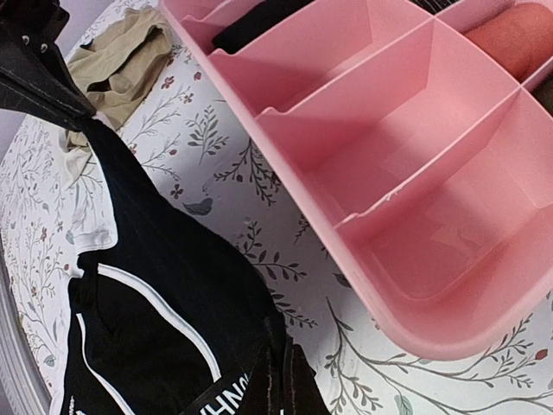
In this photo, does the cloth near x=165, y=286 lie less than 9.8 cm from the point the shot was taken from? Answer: Nope
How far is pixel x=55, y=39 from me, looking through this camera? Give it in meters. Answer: 0.138 m or so.
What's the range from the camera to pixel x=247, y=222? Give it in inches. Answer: I'd estimate 7.9 in.
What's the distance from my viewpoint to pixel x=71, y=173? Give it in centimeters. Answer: 28.2 cm or so.
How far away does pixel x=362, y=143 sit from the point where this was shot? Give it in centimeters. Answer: 18.0 cm.
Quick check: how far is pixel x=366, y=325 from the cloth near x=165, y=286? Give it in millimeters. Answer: That's roughly 136 mm.
